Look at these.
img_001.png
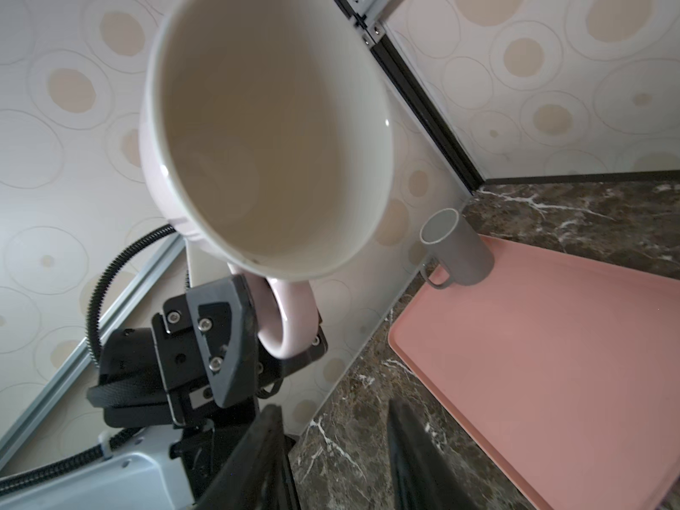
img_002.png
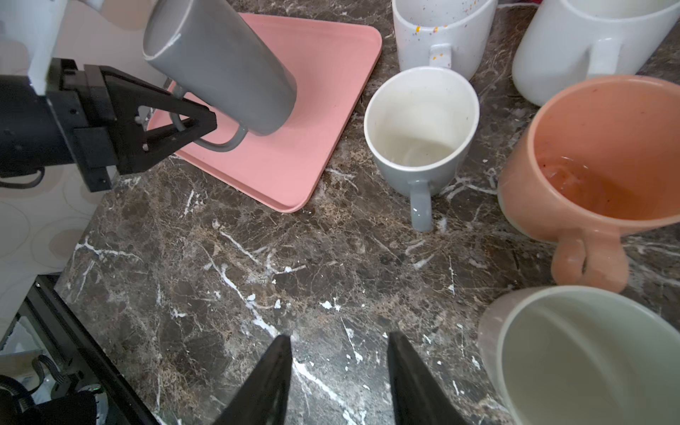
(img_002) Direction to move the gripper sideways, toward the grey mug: left.
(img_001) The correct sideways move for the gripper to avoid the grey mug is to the left.
